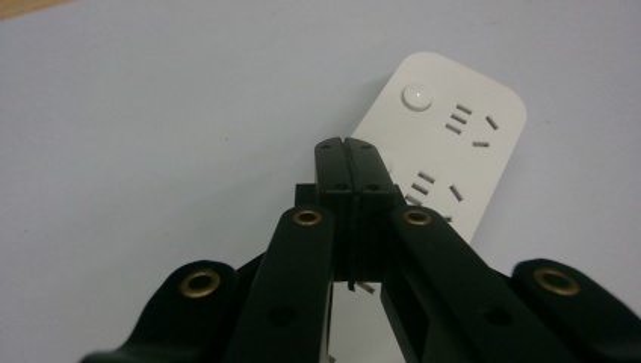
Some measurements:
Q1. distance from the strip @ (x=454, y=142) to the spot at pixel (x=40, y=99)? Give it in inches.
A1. Straight line: 9.5in.

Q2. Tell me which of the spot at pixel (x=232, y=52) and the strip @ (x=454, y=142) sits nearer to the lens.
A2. The strip @ (x=454, y=142) sits closer.

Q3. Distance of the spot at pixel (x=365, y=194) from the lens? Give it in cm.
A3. 8.3cm from the camera.

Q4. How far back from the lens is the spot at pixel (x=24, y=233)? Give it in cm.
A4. I'd say 16.8cm.

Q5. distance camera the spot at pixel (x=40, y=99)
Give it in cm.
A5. Approximately 19.9cm.

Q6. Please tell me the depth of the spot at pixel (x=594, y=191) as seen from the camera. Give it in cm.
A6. I'd estimate 17.7cm.

